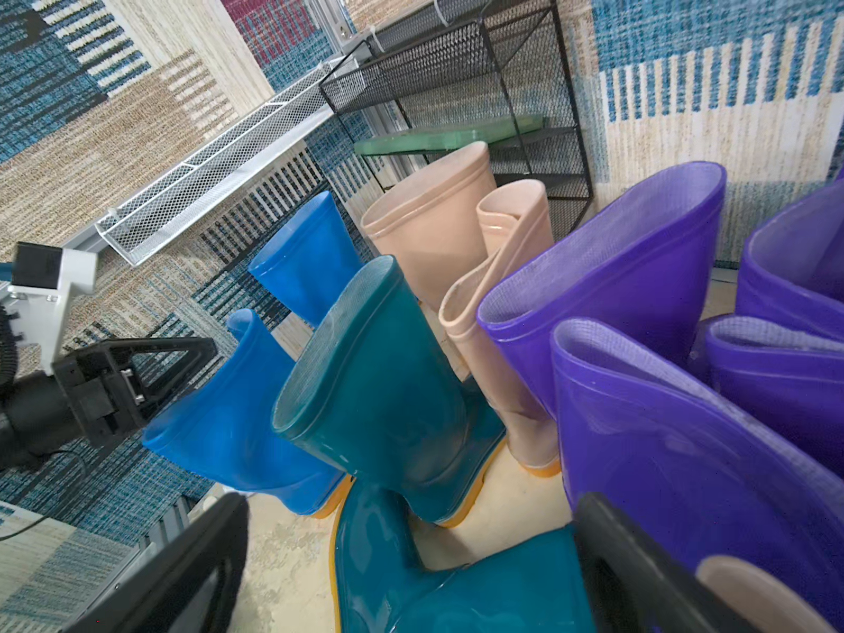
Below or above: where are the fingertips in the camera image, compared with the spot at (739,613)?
In the camera image, the fingertips are above the spot at (739,613).
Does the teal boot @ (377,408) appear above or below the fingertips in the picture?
The teal boot @ (377,408) appears above the fingertips in the picture.
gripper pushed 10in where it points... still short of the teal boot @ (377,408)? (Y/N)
N.
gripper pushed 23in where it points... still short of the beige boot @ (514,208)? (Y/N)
N.
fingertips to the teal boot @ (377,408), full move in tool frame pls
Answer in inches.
Go 1.2in left, 4.3in down and 6.7in forward.
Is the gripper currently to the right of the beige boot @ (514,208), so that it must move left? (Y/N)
N.
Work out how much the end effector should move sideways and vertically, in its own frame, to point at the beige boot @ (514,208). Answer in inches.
The gripper should go 3.3in right and 1.1in up.
